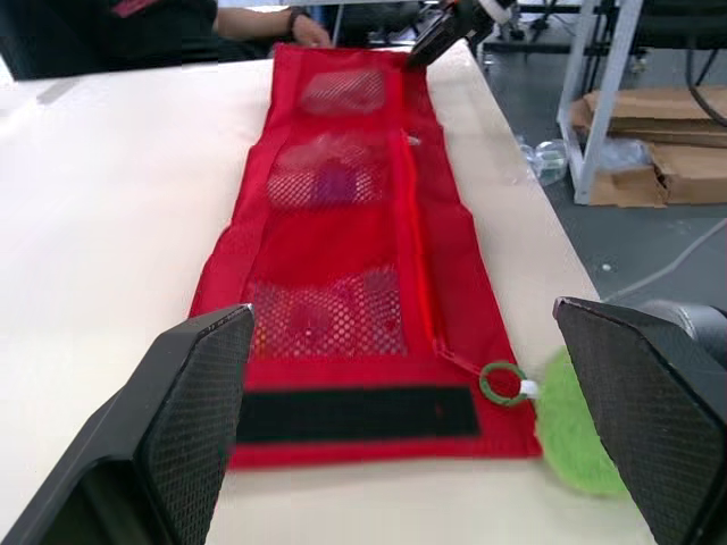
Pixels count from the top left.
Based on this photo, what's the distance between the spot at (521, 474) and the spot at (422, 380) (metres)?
About 0.058m
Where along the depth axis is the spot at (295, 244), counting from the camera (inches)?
About 11.2in
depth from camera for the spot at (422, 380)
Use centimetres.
About 21.3cm
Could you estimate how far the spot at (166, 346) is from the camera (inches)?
About 2.9in
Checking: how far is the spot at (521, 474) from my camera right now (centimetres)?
About 18.5cm
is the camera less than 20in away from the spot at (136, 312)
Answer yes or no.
Yes
